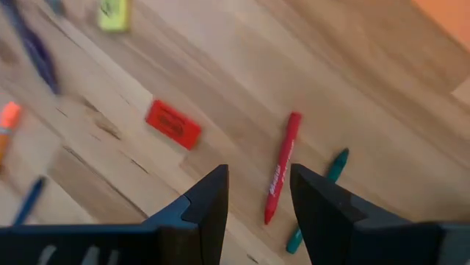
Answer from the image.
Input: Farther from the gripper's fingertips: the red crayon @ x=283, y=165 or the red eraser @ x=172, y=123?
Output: red eraser
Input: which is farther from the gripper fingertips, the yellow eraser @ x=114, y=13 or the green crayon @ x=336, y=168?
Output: yellow eraser
